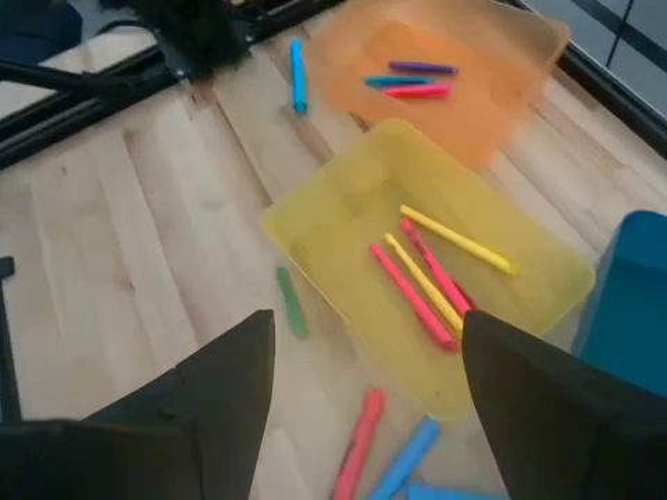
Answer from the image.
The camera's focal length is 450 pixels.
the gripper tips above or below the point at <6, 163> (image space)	Below
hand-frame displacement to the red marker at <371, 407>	Right 3 cm, down 21 cm, forward 23 cm
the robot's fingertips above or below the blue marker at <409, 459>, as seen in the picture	Above
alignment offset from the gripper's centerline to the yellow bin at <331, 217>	Left 1 cm, down 9 cm
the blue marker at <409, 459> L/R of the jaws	Right
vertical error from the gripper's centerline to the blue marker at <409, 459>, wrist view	Down 24 cm
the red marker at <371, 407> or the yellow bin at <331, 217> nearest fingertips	The red marker
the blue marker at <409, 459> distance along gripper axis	20 cm
